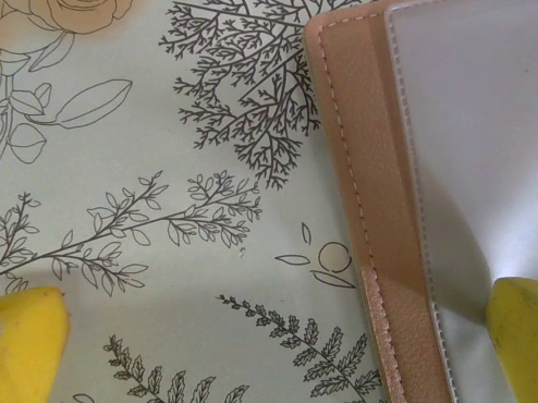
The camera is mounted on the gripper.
1. Test item: indicate whether the card holder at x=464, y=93 is located left or right of the gripper.
Right.
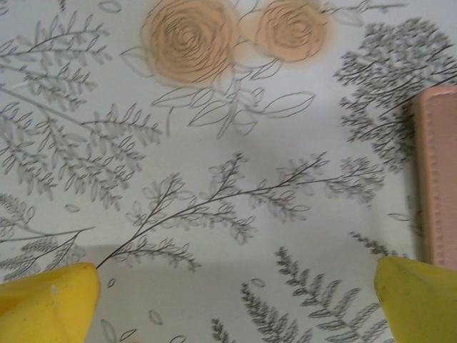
2. Test item: indicate whether the wallet is located left or right of the gripper.
Right.
